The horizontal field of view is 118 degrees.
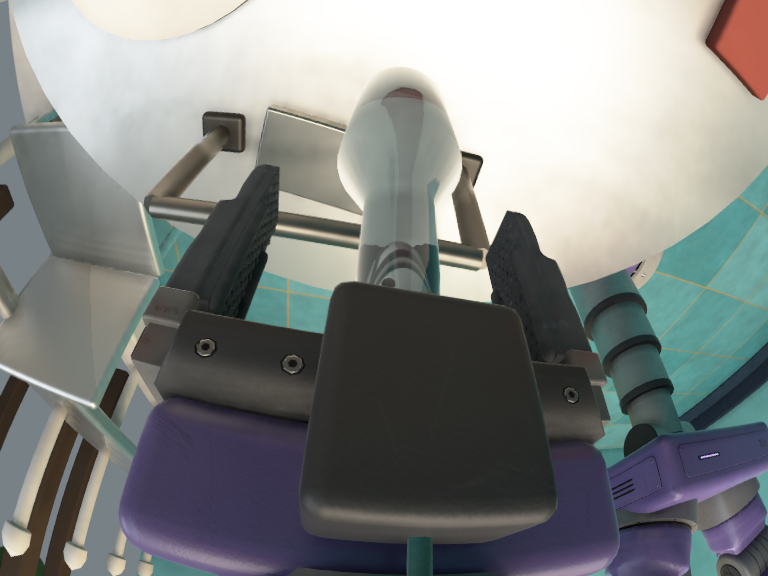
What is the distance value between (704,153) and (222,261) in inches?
17.85

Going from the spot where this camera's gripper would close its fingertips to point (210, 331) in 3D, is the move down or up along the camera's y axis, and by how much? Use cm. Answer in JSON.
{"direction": "down", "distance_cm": 4.0}

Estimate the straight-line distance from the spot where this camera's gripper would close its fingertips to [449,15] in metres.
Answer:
0.20

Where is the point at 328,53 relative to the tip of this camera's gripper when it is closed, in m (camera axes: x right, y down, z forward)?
(-0.047, -0.158, 0.103)

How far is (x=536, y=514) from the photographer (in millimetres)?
36

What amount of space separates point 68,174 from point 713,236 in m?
2.27

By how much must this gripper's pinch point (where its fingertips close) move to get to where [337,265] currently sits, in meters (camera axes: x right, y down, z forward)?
(-0.056, 0.006, 0.267)

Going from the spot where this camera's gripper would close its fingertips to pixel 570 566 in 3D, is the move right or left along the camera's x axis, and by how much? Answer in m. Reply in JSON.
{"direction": "right", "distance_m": 0.031}

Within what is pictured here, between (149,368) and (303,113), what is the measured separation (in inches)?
10.91

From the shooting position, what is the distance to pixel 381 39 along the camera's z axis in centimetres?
25.0

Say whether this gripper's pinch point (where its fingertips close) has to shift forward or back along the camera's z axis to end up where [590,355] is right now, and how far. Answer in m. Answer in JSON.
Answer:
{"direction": "back", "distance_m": 0.058}

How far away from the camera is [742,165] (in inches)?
10.93

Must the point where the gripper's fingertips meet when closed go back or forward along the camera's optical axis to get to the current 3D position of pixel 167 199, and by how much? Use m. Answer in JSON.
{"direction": "forward", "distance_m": 0.055}

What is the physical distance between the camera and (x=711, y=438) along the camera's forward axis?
0.37 metres

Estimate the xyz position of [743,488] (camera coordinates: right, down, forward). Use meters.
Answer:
(0.623, 0.348, 0.362)

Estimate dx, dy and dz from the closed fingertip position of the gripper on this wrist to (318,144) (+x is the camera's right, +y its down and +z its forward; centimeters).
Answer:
(-5.9, -9.3, 14.9)

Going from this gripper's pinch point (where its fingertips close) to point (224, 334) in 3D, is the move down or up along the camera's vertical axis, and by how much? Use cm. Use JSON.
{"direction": "down", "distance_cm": 4.1}

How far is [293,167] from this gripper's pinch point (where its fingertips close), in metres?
0.20

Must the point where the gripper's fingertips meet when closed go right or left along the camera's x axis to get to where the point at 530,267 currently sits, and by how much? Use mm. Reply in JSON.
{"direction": "right", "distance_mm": 49}

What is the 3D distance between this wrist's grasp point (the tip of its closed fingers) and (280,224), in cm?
9.0
